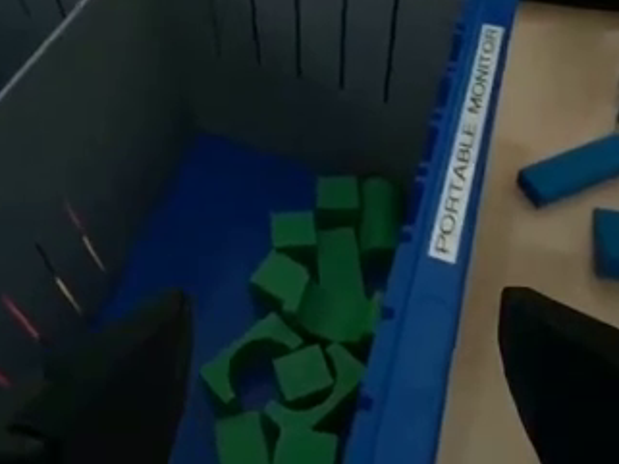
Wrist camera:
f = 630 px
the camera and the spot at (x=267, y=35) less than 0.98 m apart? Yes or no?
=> yes
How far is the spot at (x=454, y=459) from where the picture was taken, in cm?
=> 37.0 cm
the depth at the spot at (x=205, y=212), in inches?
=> 18.9 in
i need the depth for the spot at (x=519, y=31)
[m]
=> 0.585 m
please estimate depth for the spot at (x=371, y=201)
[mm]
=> 449 mm
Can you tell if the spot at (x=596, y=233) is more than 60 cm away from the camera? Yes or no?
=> no
